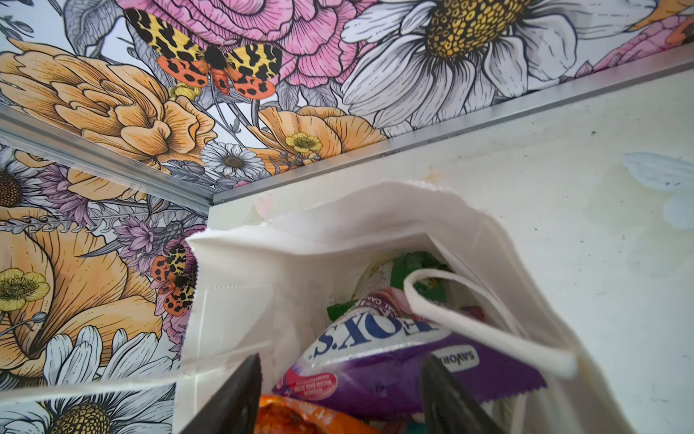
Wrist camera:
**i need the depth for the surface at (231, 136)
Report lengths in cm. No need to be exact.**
42 centimeters

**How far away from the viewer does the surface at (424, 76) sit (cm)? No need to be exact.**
31 centimeters

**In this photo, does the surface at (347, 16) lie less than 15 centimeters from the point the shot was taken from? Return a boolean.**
false

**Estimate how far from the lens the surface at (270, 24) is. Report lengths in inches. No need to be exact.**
10 inches

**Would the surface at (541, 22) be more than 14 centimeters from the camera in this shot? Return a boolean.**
true

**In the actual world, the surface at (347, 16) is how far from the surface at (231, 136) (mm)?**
272 millimeters

